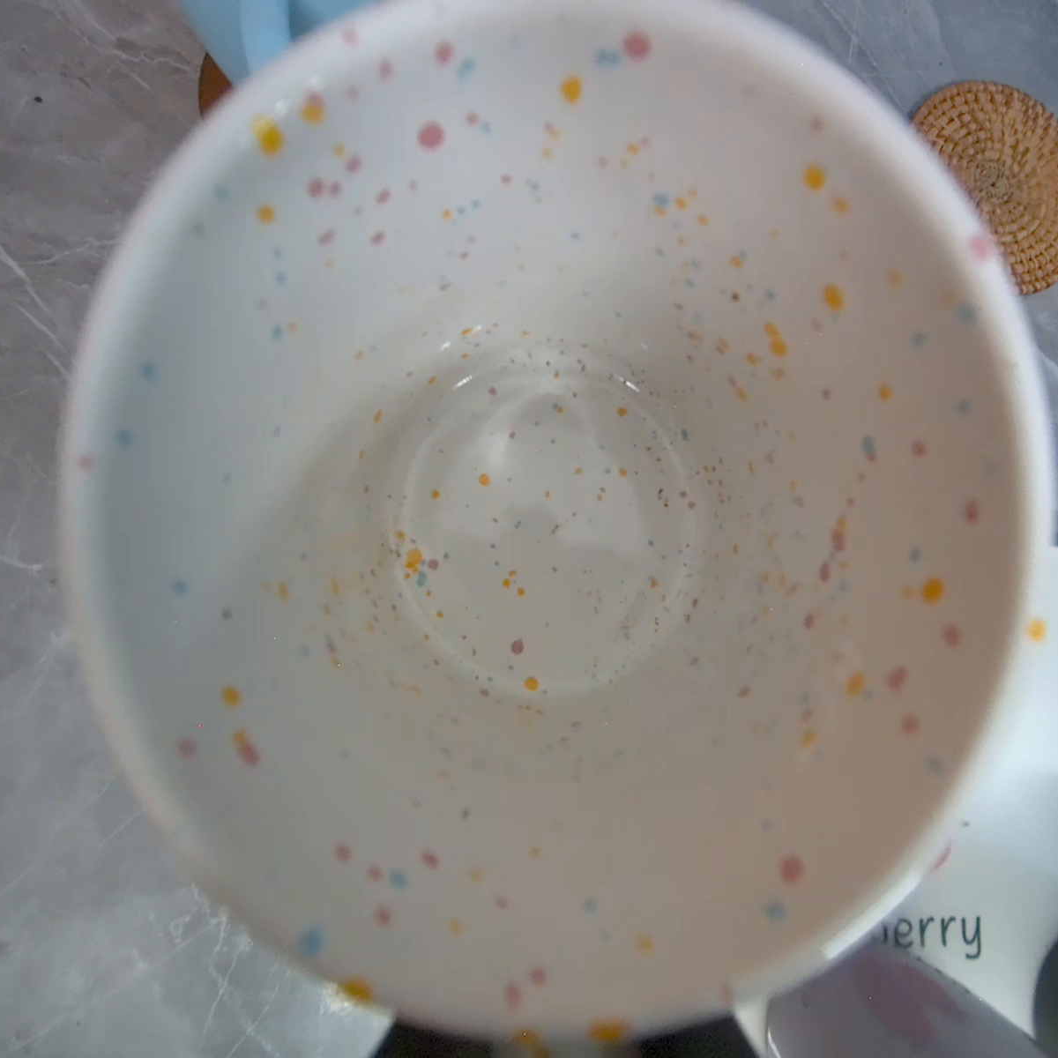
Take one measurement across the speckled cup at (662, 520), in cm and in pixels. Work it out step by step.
True size ≈ 8.9 cm
Edges: (62, 520), (1051, 520)
Size in the image = 1051 - 62 = 989 px
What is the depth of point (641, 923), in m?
0.062
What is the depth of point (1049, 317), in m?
0.300
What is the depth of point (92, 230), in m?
0.259
